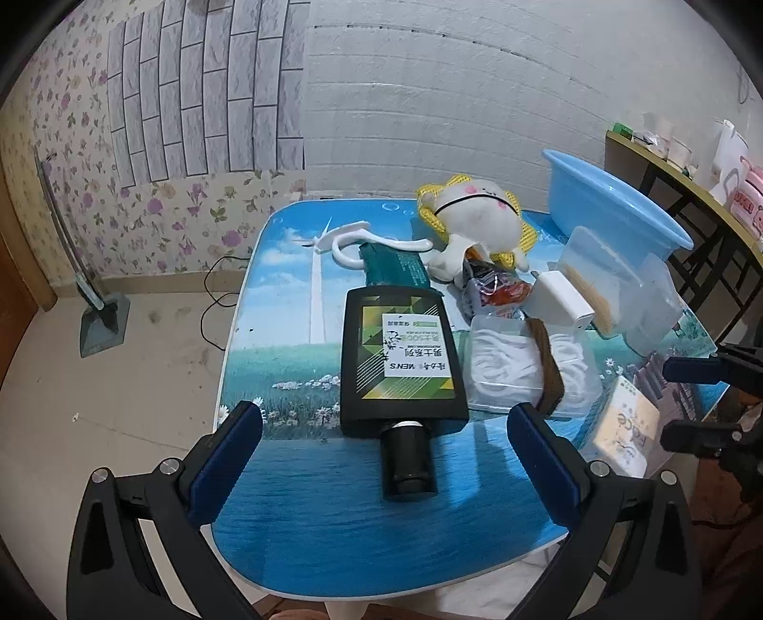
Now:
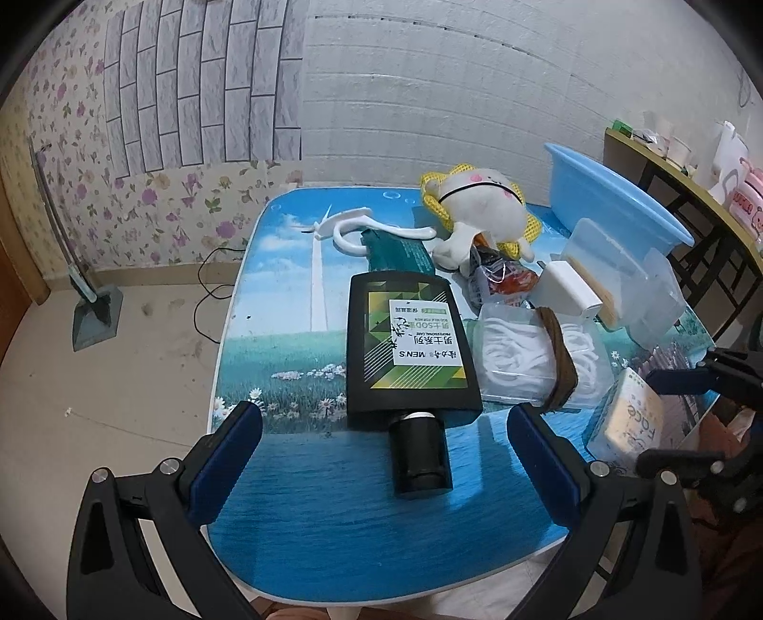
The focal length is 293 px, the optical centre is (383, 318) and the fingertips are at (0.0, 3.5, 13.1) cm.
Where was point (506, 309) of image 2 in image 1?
[497, 321]
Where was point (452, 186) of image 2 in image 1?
[447, 198]
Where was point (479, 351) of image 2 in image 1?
[469, 362]
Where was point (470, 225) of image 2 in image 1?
[465, 237]
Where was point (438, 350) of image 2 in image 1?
[427, 362]
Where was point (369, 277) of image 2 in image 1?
[364, 292]
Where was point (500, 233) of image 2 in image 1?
[495, 244]
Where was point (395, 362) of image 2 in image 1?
[386, 373]
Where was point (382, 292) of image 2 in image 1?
[376, 306]
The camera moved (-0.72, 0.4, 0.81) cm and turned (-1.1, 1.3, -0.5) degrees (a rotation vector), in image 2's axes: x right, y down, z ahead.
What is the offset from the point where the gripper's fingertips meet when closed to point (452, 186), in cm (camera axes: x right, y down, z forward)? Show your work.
Same point in image 1: (447, 198)
Lens distortion: too large to triangulate
Depth ≈ 21.8 cm
Right of the camera ≈ 5.6 cm
Down from the camera ≈ -10.9 cm
From the fingertips = (right, down, depth) − fingertips = (5.6, -10.9, 21.8) − (0.0, 3.5, 13.1) = (5.6, -14.4, 8.7) cm
Would closing now pinch that exact spot? no
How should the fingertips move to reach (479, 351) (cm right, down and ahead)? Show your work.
Same point in image 1: (469, 362)
Lens distortion: small
Without the rotation = (469, 362) rotated by (1.1, -1.3, 0.5) degrees = (461, 357)
Disparity in x = 461 − 479 = -18 px
Pixels from centre = 461 − 383 = 78 px
Depth = (focal length × move right − pixels from centre × move ahead) / disparity = (293 × (-0.72) − 78 × 0.81) / (-18) = (-210.96 − 63.18) / (-18) = -274.14 / (-18) = 15.2 cm
Right of the camera ≈ 5.2 cm
Down from the camera ≈ 1.8 cm
From the fingertips = (right, down, depth) − fingertips = (5.2, 1.8, 15.2) − (0.0, 3.5, 13.1) = (5.2, -1.7, 2.1) cm
Would closing now pinch that exact spot? no
